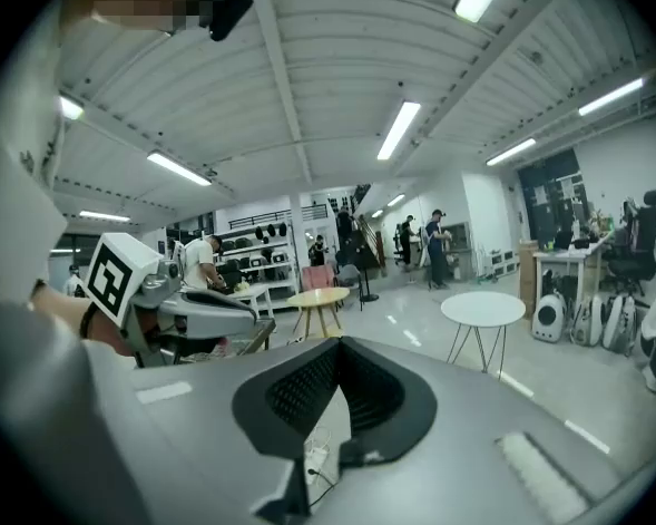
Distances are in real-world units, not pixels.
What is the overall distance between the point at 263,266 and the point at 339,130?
2807mm

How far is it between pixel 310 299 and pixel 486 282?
3.484 m

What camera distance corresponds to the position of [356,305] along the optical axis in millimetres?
3188

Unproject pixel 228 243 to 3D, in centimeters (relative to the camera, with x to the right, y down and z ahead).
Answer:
(-219.4, -40.1, 343.4)

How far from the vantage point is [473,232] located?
107.86 inches

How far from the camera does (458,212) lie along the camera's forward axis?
304.4 centimetres

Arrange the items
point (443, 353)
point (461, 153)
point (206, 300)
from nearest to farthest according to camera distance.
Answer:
point (206, 300)
point (443, 353)
point (461, 153)

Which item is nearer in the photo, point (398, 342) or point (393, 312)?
point (398, 342)

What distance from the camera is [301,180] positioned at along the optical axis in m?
3.708

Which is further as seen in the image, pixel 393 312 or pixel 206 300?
pixel 393 312

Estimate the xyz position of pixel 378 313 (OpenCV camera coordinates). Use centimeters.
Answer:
(80.7, 84.0, 260.4)

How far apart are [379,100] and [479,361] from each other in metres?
2.996

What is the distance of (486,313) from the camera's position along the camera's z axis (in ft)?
2.178

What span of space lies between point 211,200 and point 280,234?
2.421 metres

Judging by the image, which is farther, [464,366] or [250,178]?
[250,178]

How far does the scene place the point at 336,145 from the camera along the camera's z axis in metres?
2.501

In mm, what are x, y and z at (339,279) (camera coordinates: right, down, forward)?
(208, 316, 3147)

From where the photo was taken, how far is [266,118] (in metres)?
1.670

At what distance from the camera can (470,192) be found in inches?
105.56

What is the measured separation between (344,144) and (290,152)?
0.949m

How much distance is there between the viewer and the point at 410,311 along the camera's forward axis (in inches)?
94.30

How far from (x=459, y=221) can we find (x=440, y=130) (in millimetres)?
1996

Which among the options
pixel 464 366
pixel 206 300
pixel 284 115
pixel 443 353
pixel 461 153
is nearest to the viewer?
pixel 206 300
